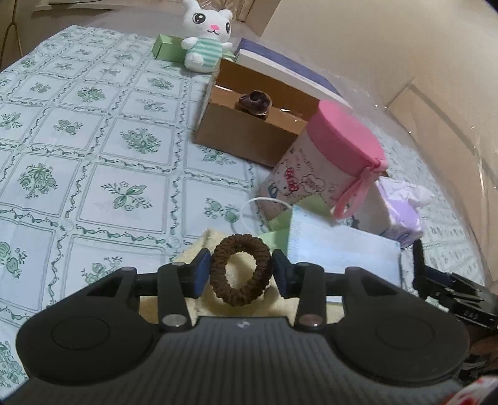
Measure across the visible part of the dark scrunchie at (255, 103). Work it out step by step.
Real size ~ 5.8 cm
Edges: (239, 96), (270, 108)
Size in pixels = sqrt((270 - 239)**2 + (108 - 96)**2) = 33 px
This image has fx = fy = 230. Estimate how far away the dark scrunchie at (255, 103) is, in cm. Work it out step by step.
Distance = focal length * real size / size in pixels = 230 * 5.8 / 33 = 40.4 cm
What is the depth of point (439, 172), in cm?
113.0
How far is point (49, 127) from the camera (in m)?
0.200
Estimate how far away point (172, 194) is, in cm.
22.9
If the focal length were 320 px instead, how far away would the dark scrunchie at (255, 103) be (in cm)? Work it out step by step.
Distance = focal length * real size / size in pixels = 320 * 5.8 / 33 = 56.2 cm
